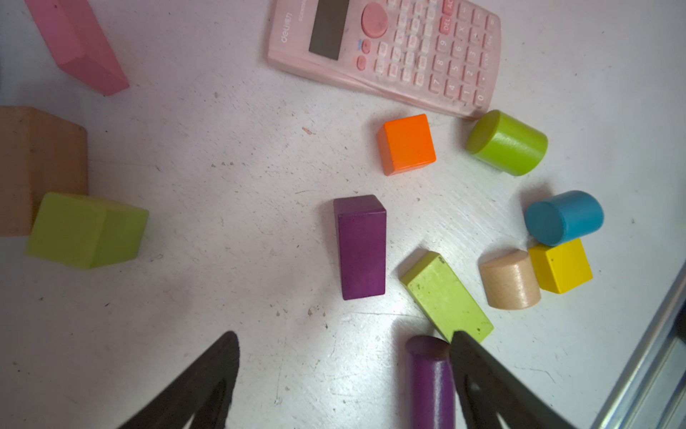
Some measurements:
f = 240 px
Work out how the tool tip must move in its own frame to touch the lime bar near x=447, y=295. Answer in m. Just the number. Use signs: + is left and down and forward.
[-0.065, 0.025, 0.051]
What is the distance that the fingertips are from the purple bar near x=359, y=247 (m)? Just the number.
0.059
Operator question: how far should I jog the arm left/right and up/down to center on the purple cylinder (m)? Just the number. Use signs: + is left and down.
[-0.050, 0.057]
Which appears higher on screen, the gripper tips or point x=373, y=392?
the gripper tips
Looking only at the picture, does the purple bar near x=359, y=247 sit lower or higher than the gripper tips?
higher
